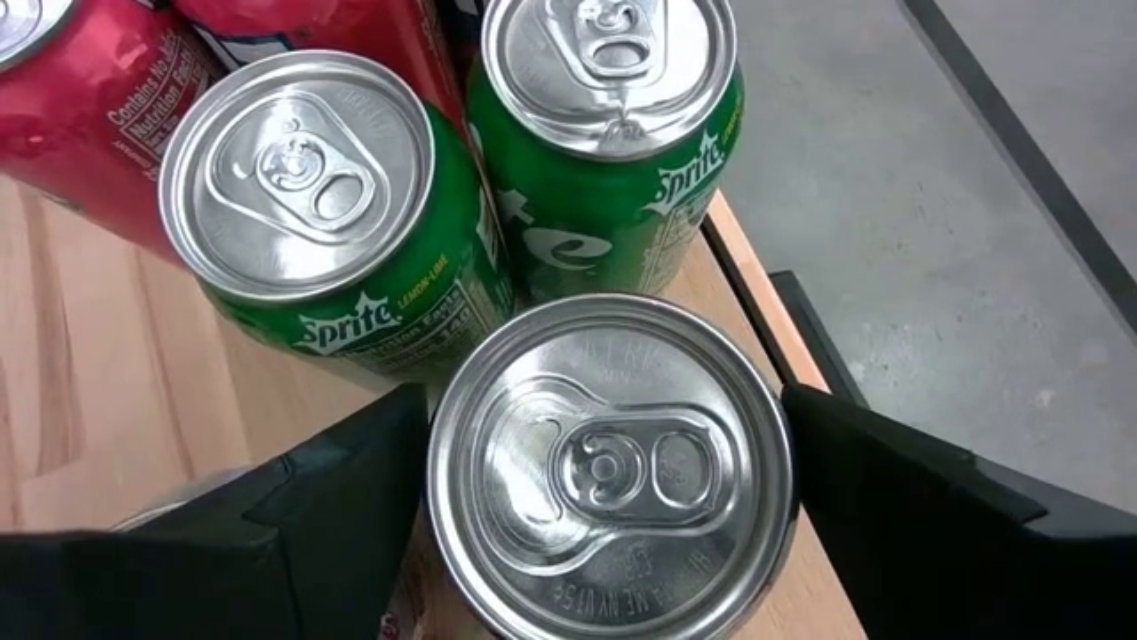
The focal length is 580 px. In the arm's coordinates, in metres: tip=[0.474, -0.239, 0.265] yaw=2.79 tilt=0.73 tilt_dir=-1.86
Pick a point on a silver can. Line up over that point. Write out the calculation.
Silver can: pixel (610, 466)
Spot straight below the gripper: (620, 414)
Gap right in the image ≈ -0.002 m
Gap up in the image ≈ -0.011 m
Image right, in the arm's axes = (cos(yaw), sin(yaw)) = (cos(2.79), sin(2.79)) = (-0.939, 0.344)
Image up, in the arm's axes = (-sin(yaw), cos(yaw)) = (-0.344, -0.939)
Move = gap right × image right + gap up × image up = -0.002 × (-0.939, 0.344) + (-0.011) × (-0.344, -0.939) = (0.006, 0.010) m
New position = tip + move = (0.474, -0.239) + (0.006, 0.010) = (0.480, -0.229) m
Length of the move = √(0.006² + 0.010²) = 0.012 m
Lined up to begin with (within 0.02 m)? 0.012 < 0.02, so yes
